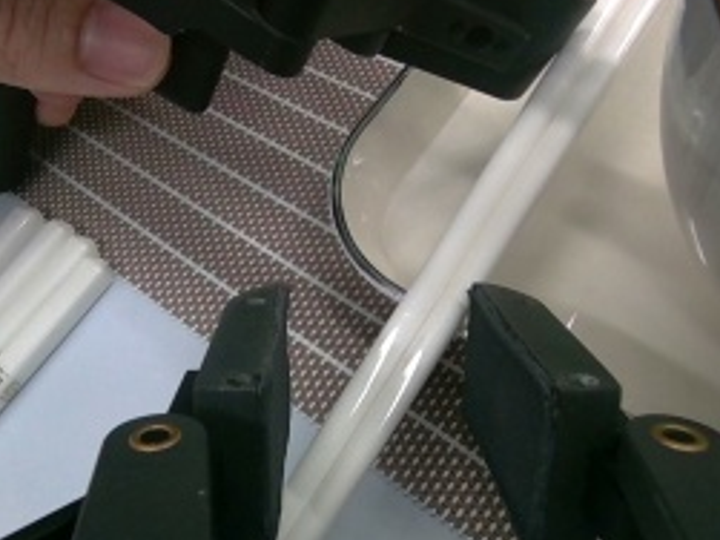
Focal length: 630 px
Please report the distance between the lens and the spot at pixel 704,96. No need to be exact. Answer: 8 centimetres.
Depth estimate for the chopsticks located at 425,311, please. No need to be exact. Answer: 9 centimetres.
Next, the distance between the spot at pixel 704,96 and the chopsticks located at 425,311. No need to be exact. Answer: 4 centimetres.
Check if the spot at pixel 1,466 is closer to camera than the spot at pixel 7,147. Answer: Yes.
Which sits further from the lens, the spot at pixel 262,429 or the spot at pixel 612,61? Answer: The spot at pixel 612,61.
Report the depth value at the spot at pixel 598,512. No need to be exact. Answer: 7 centimetres.
